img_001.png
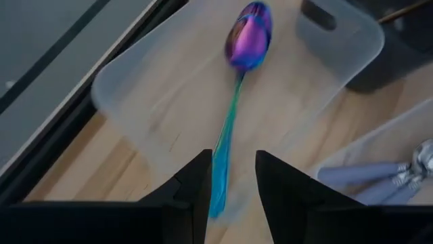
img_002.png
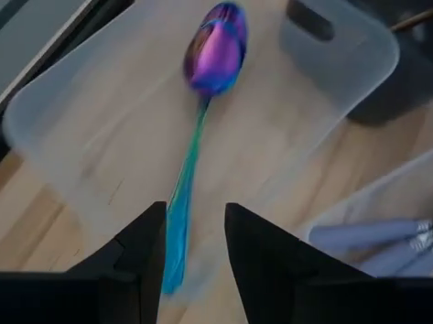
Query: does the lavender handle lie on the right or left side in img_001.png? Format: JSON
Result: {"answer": "right"}
